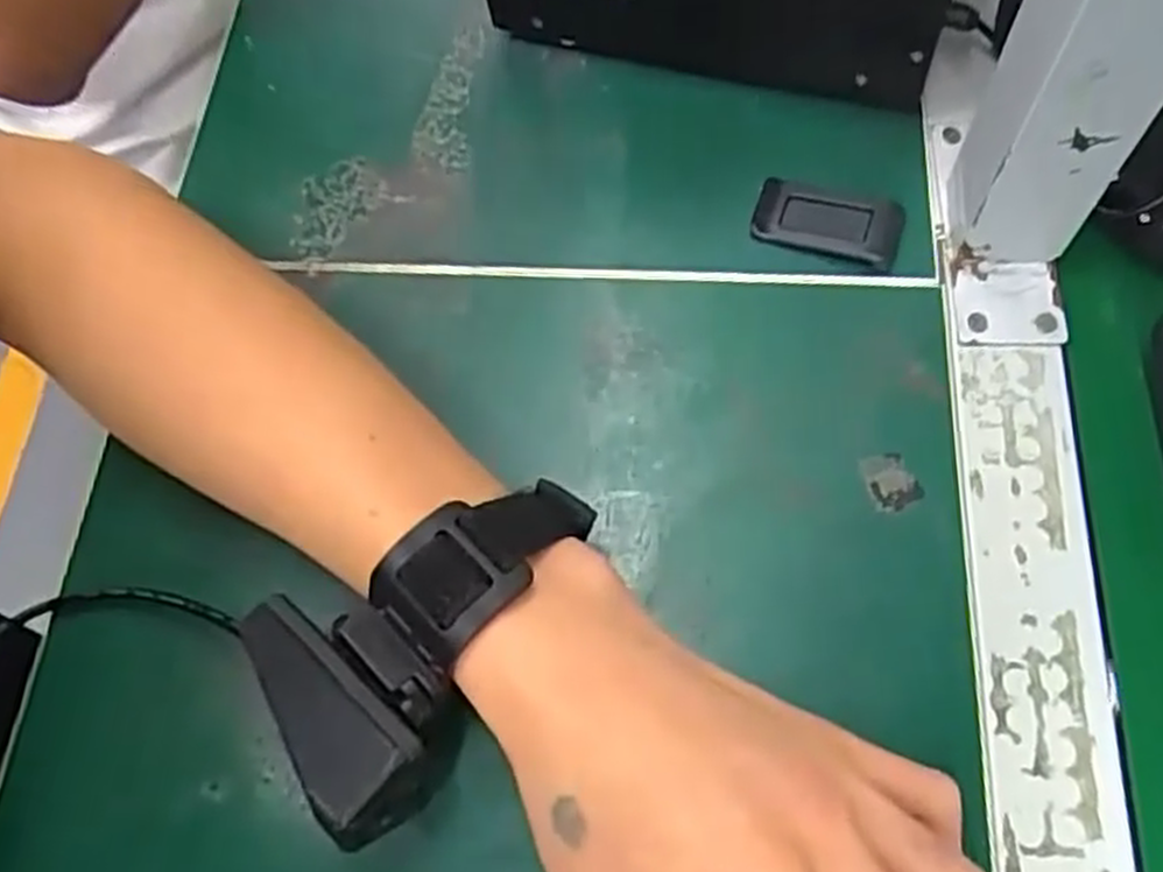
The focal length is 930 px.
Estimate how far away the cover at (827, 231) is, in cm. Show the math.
Endpoints: (756, 202), (900, 241)
Physical size ≈ 5.7 cm
Apparent size = √((900 - 756)² + (241 - 202)²) = 149 px
Distance from the camera = focal length × physical size / apparent size = 930 × 5.7 / 149 = 35.6 cm
